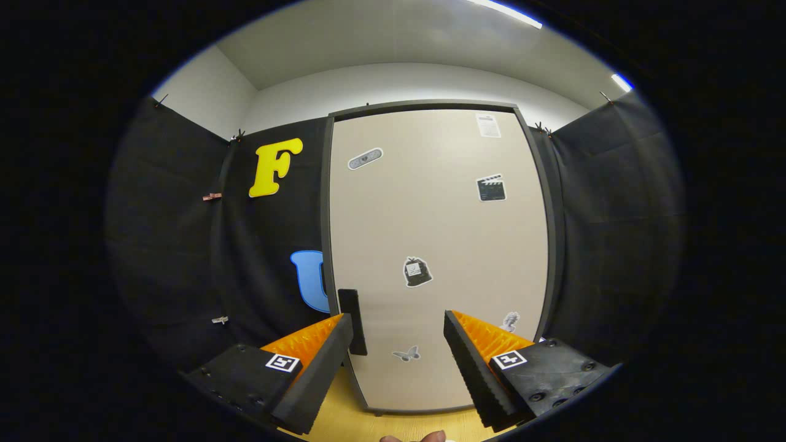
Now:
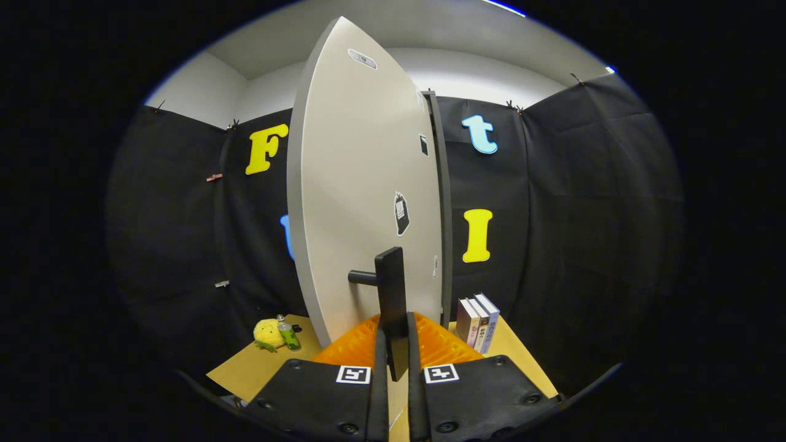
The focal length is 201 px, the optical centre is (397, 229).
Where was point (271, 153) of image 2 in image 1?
[281, 173]
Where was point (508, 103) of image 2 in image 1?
[538, 125]
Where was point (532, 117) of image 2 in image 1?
[563, 140]
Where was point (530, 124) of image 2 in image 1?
[561, 148]
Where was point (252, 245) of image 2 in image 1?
[256, 281]
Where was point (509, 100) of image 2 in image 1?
[539, 122]
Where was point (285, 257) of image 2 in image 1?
[295, 298]
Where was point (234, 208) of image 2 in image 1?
[235, 234]
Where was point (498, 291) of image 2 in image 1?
hidden
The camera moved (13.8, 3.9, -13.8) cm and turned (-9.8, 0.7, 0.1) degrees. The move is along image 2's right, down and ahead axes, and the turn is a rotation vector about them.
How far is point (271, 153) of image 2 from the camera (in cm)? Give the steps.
Same point in image 1: (281, 173)
Lens distortion: too large to triangulate
Depth by eye ≈ 85.6 cm
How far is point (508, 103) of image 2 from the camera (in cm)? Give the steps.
Same point in image 1: (538, 125)
Lens distortion: too large to triangulate
Depth by eye ≈ 84.0 cm
